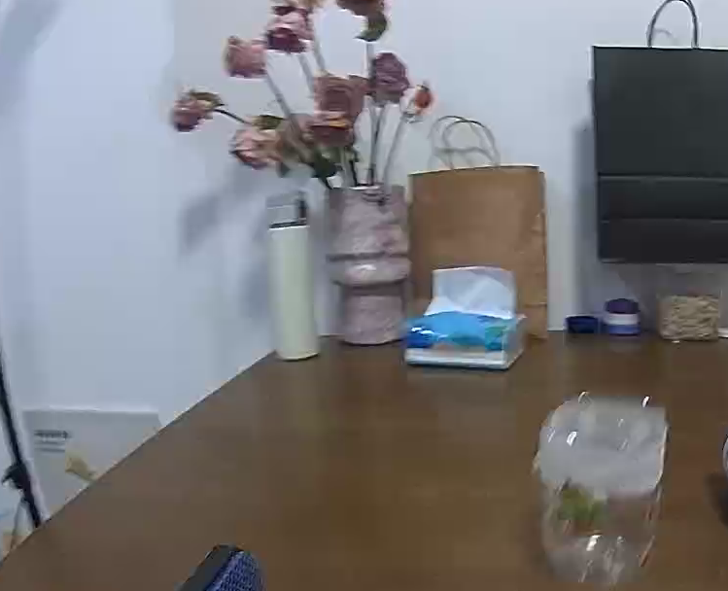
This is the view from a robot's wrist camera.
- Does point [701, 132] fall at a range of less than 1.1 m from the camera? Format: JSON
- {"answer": true}
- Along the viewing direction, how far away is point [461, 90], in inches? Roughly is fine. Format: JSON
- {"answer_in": 37}
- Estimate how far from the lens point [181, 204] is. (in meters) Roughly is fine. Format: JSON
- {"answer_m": 1.11}
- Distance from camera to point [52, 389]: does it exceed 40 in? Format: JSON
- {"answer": true}
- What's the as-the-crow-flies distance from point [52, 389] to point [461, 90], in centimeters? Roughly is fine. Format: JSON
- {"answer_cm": 110}
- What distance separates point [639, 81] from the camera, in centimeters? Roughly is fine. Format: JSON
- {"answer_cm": 76}
